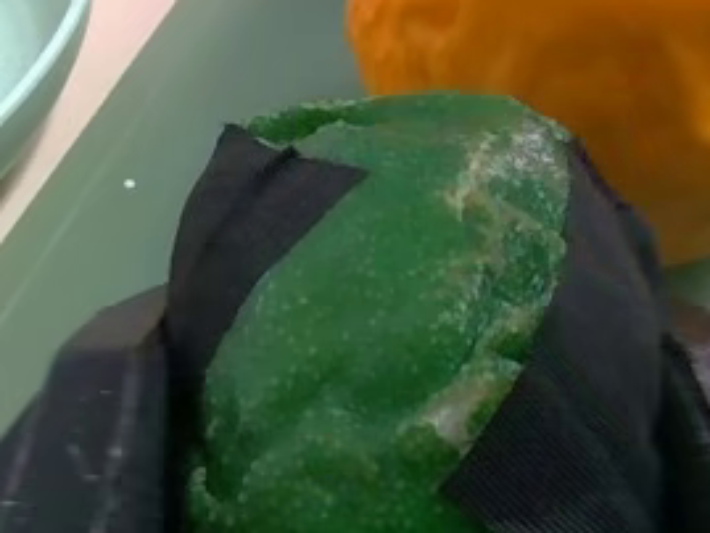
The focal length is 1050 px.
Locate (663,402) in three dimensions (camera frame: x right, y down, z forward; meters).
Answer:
(0.023, 0.010, 0.080)

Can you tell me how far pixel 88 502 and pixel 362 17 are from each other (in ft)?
0.285

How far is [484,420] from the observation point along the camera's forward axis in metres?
0.068

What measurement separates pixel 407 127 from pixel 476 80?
31 mm

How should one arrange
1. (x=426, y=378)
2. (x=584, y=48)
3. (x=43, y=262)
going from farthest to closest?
(x=43, y=262)
(x=584, y=48)
(x=426, y=378)

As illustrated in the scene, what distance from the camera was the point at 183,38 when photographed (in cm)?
20.7

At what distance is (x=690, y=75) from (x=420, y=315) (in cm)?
5.8

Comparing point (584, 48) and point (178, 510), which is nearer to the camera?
point (178, 510)

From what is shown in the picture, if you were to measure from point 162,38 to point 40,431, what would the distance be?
0.149m

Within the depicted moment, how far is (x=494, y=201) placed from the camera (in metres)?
0.077

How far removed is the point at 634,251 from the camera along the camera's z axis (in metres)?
0.094

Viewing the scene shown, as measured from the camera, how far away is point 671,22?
0.110m

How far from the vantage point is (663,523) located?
0.076 m

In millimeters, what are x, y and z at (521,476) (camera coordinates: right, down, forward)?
(10, 13, 68)

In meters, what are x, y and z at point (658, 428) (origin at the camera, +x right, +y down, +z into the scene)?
(0.023, 0.012, 0.080)

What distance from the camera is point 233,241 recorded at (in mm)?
82

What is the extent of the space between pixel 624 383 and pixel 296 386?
0.075ft

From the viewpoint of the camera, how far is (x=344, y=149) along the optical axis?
87 mm

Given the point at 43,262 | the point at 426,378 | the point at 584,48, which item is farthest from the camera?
the point at 43,262

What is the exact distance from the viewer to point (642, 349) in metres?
0.078

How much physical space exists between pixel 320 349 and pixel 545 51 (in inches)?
2.22
